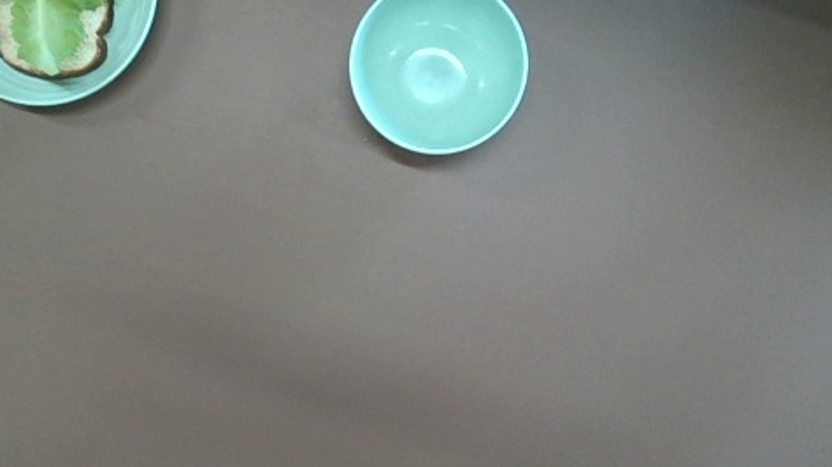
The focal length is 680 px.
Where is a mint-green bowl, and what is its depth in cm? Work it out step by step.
Pixel: (439, 65)
Edge pixels: (350, 64), (527, 64)
Apparent span = 527 - 350 = 177 px
Real span: about 13.5 cm
Distance = focal length * real span / apparent span = 680 * 13.5 / 177 = 51.9 cm
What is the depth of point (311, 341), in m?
0.58
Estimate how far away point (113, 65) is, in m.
0.57
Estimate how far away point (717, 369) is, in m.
0.56
